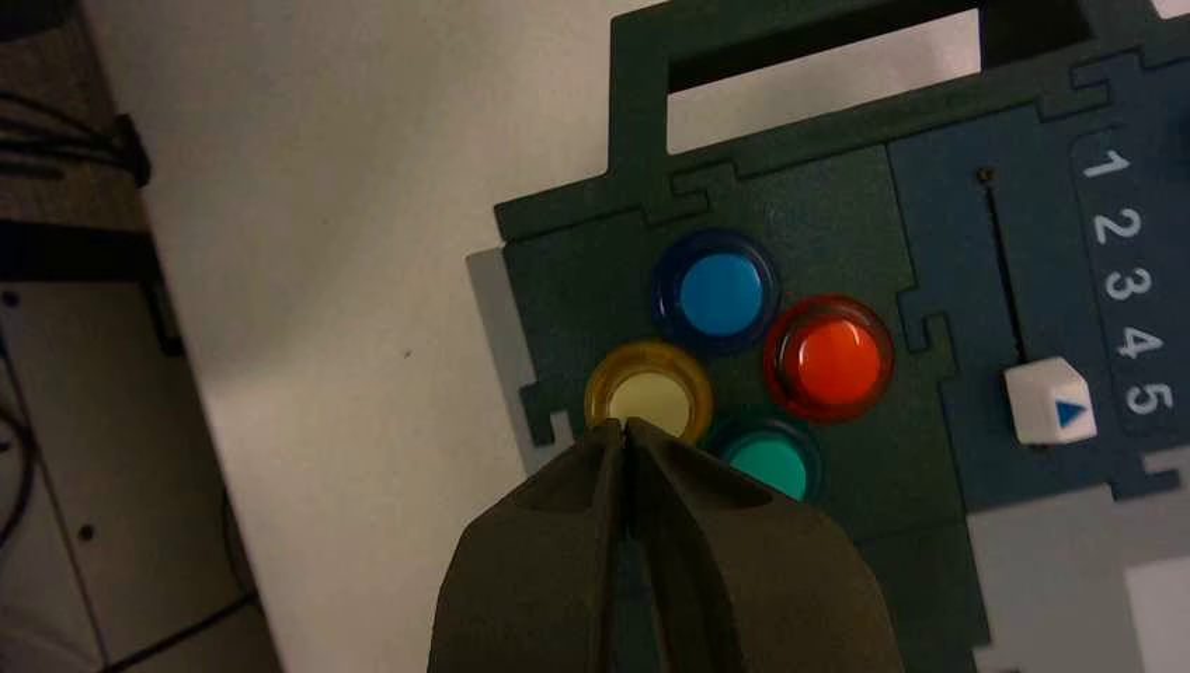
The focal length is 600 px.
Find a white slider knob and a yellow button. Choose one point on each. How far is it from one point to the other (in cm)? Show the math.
White slider knob: at (1050, 404), depth ≈ 13.7 cm
Yellow button: at (647, 391), depth ≈ 14.9 cm
Gap across the image ≈ 9.3 cm
Depth gap = 14.9 - 13.7 = 1.2 cm
Distance = √(gap across the image² + depth gap²) = √(9.3² + 1.2²) = 9.4 cm
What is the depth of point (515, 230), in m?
0.153
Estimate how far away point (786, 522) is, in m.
0.083
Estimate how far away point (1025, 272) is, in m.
0.147
